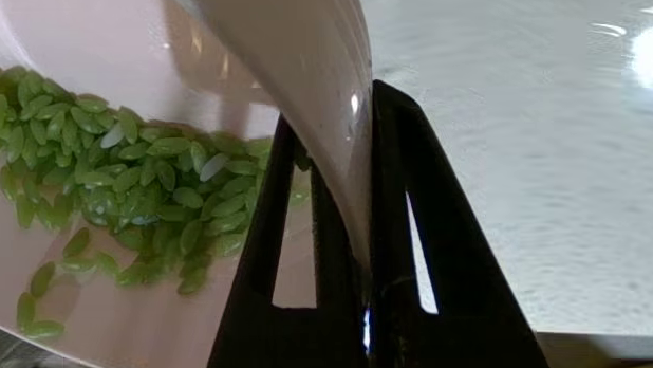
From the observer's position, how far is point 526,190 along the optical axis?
0.370 m

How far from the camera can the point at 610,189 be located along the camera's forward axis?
0.352 m

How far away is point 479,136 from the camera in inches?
14.34

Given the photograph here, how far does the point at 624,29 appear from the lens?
12.18 inches

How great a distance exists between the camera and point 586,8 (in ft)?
1.022

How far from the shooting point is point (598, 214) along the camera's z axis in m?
0.361

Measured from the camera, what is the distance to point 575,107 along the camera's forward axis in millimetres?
337

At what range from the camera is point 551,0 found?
31.5 centimetres

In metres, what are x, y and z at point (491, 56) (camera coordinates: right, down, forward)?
(0.081, -0.063, 0.339)

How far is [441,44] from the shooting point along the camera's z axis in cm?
34.6
